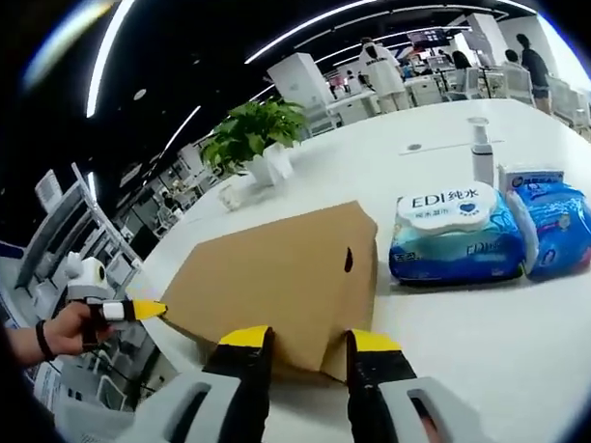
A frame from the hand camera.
1. Camera distance of the surface at <353, 189>? A rough figure will do. Answer in a sentence.
Seen from the camera, the surface at <353, 189> lies at a depth of 0.40m.
2. How do the surface at <178, 279> and the surface at <174, 173> compare, which is closer to the camera? Answer in a sentence.
Of the surface at <174, 173> and the surface at <178, 279>, the one nearer the lens is the surface at <178, 279>.
3. Along the viewing direction, how far away is the surface at <469, 312>? A rough figure will do. Answer in a sentence.
The distance between the lens and the surface at <469, 312> is 0.12m.
4. For this image, determine the depth of the surface at <241, 249>. A rough figure will do. Tell me briefly.
The camera is separated from the surface at <241, 249> by 0.21m.
5. distance the surface at <174, 173> and the surface at <178, 279>
A rough figure will do. Answer in a sentence.
The real-world distance between the surface at <174, 173> and the surface at <178, 279> is approximately 6.36m.
